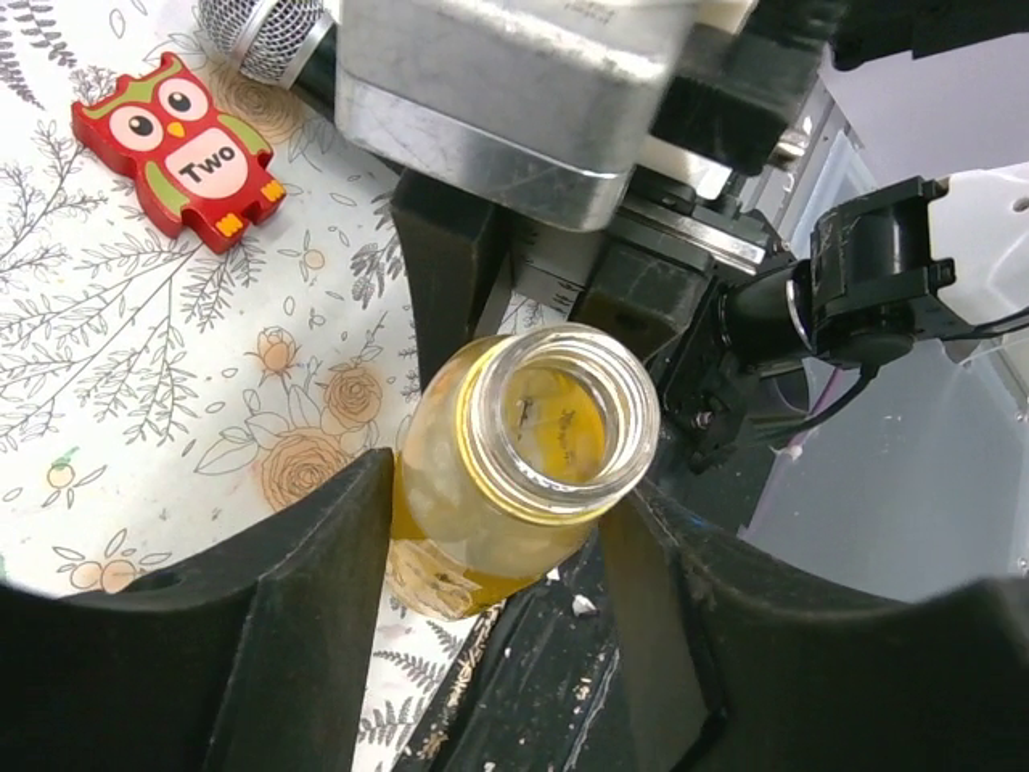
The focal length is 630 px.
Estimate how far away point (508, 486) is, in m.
0.100
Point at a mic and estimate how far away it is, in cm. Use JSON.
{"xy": [280, 41], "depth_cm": 25.1}
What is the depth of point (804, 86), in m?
0.074
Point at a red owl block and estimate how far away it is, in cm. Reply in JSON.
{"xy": [195, 160], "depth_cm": 24.7}
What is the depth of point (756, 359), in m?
0.418
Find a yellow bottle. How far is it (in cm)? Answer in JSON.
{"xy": [534, 430], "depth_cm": 11.2}
